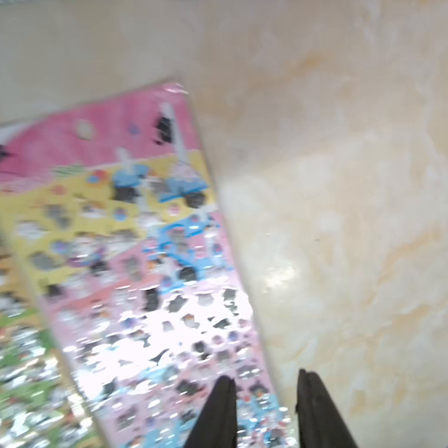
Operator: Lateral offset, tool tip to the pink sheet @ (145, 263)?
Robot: 6.7 cm left.
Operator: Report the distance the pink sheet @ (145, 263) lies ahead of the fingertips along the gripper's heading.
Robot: ~7.2 cm.
